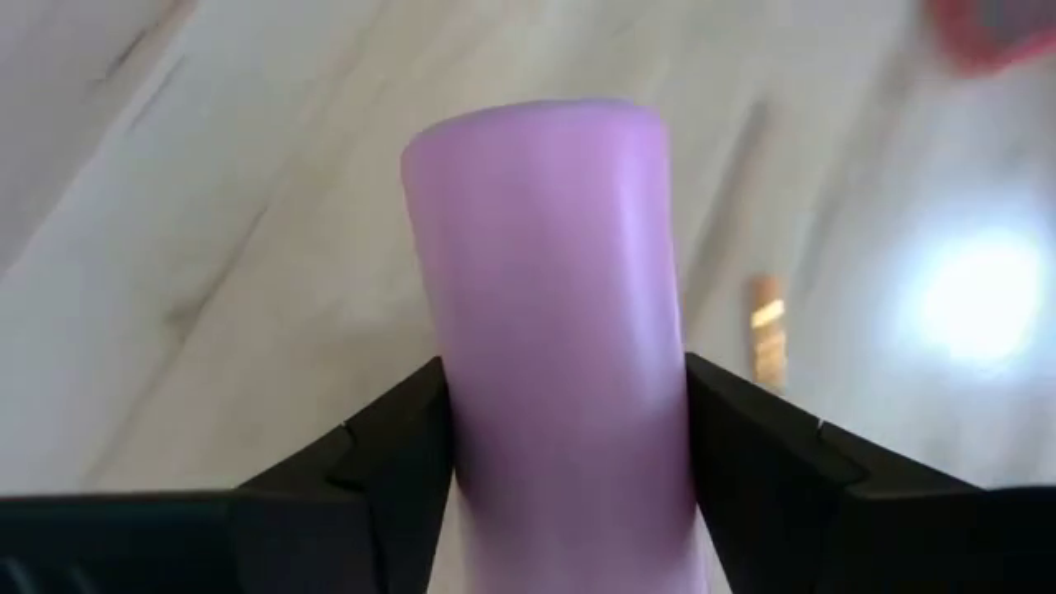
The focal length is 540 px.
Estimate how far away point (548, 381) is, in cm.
8.5
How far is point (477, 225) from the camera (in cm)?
8.5
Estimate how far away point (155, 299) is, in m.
0.151
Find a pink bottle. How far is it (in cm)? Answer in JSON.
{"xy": [546, 314], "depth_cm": 8.4}
